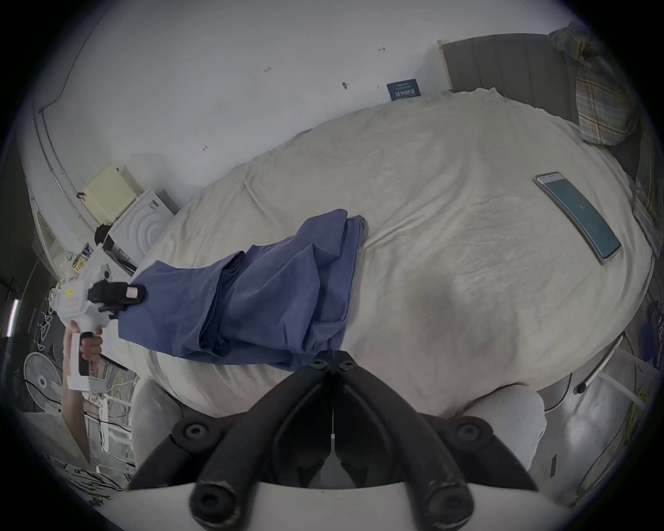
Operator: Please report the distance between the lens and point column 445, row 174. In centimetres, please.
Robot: 23.9 cm
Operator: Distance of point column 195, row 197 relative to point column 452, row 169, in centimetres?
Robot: 143.5 cm
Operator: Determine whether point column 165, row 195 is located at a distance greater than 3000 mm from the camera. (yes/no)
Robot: no
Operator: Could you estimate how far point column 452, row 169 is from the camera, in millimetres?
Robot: 240 mm
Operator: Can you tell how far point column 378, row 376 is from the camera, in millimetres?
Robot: 142 mm
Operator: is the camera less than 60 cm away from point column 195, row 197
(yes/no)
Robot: no
